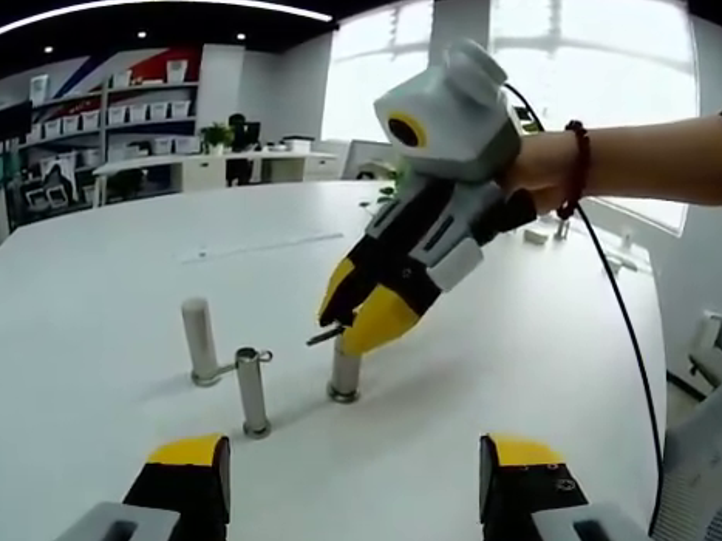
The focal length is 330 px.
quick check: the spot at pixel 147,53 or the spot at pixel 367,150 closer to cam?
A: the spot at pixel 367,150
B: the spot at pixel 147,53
A: the spot at pixel 367,150
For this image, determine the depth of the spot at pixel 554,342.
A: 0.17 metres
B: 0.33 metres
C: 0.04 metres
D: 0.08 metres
B: 0.33 metres
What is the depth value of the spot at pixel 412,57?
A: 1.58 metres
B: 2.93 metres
B: 2.93 metres
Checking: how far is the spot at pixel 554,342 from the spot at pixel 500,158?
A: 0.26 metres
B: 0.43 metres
A: 0.26 metres
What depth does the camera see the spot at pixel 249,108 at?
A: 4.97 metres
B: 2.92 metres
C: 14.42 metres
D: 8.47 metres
A: 4.97 metres
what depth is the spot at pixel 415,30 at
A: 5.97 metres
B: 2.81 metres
B: 2.81 metres
